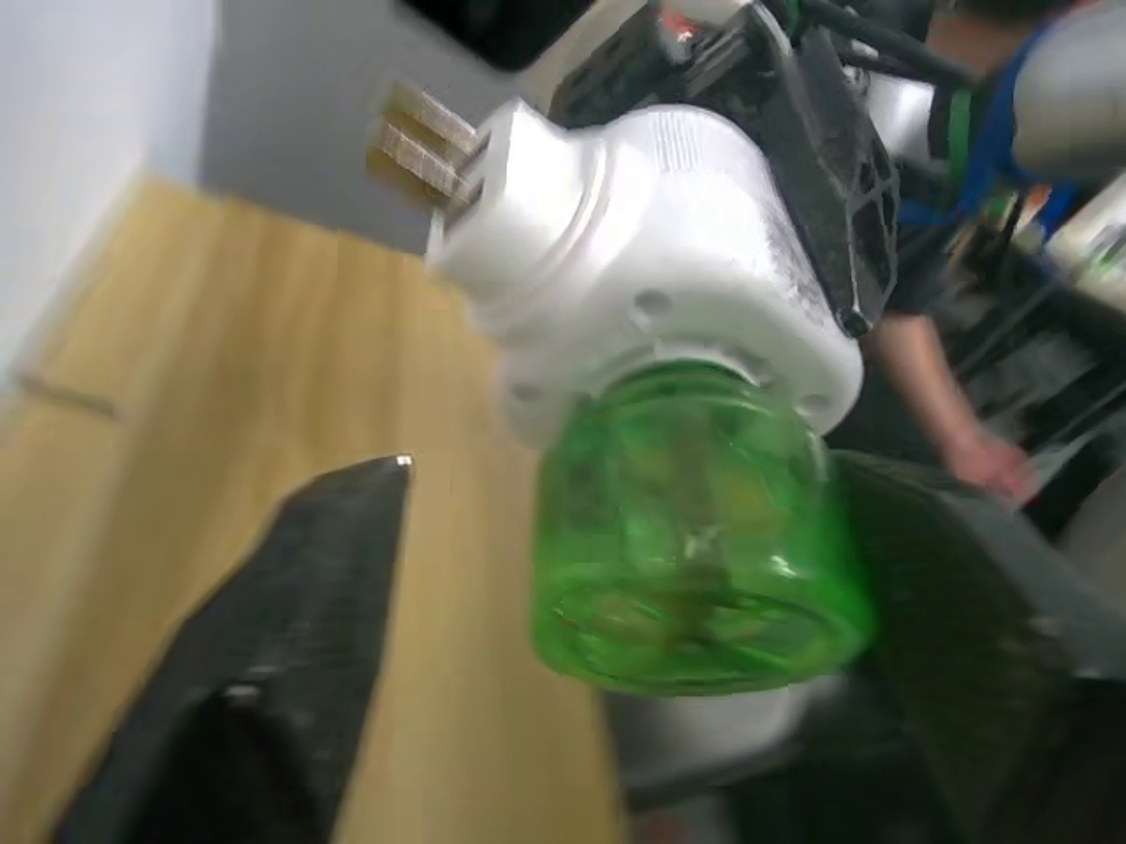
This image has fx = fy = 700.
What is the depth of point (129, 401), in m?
0.349
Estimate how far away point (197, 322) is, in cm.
40.9
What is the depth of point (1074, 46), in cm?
25.9
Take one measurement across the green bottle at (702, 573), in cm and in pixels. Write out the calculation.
Actual size ≈ 4.6 cm
Endpoints: (702, 363), (702, 695)
Size in pixels = 695 - 363 = 332 px
